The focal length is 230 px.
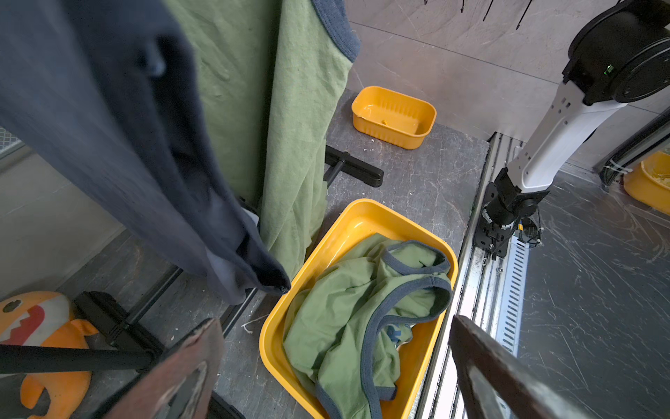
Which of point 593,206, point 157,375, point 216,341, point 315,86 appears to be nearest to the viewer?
point 157,375

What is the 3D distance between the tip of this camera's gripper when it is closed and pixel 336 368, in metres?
0.320

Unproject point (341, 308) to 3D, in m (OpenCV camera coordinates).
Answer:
(0.012, 0.177, 0.411)

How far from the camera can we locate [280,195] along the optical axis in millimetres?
238

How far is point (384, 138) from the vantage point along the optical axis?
71.9cm

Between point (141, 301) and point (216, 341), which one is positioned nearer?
point (216, 341)

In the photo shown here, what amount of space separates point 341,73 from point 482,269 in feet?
1.719

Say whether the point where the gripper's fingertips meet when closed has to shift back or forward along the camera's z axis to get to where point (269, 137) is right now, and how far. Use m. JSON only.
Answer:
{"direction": "forward", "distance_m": 0.111}

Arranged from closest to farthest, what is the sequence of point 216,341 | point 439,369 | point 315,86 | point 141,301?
point 216,341, point 315,86, point 439,369, point 141,301

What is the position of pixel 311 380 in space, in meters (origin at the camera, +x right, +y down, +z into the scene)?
(-0.035, 0.263, 0.366)

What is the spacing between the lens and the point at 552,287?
50.5cm

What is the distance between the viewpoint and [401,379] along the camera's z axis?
1.260 feet

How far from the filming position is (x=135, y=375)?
0.406 meters

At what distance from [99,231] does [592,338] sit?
1047mm

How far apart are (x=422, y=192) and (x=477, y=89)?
14.26 inches

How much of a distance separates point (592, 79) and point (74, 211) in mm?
879

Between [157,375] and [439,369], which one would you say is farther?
[439,369]

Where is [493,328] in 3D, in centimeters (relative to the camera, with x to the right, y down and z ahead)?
(31.1, 23.5, 45.9)

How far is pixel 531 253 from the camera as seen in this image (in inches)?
21.48

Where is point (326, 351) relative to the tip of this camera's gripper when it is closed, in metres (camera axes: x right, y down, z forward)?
(-0.013, 0.182, 0.290)

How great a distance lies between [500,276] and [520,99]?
48.5 cm

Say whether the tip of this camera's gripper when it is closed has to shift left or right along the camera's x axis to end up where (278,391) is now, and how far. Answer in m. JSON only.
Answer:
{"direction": "left", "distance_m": 0.096}

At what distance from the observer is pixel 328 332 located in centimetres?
39.5

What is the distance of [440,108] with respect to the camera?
31.65 inches

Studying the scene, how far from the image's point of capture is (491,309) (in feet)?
1.569

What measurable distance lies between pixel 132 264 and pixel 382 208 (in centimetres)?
55.7

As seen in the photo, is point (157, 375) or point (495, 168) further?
point (495, 168)
